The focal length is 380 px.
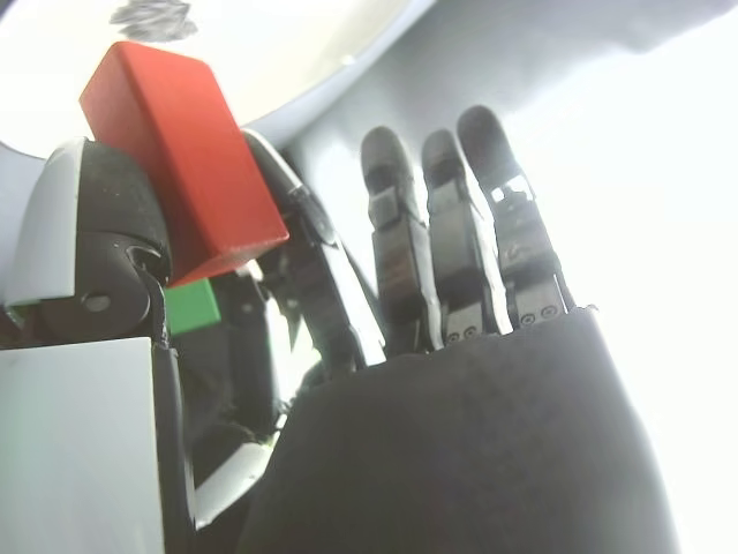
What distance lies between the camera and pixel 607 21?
0.297 meters

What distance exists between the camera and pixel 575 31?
1.035 ft

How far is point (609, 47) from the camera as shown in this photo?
1.023 ft
